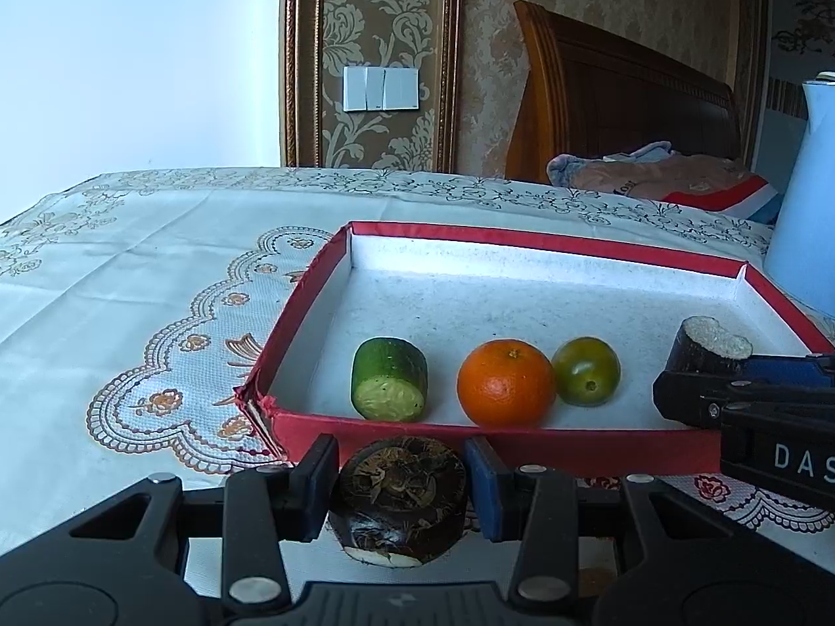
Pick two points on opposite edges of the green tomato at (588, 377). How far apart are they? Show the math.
Actual size ≈ 3.3 cm
Edges: (581, 337), (593, 406)
Size in the image = √((593 - 581)² + (406 - 337)²) = 70 px
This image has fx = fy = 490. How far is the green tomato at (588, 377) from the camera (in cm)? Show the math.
Distance from the camera = focal length · actual size / size in the image = 490 · 3.3 / 70 = 23.1 cm
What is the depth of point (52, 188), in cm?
68.0
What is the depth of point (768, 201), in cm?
140.2
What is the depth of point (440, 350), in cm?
26.5
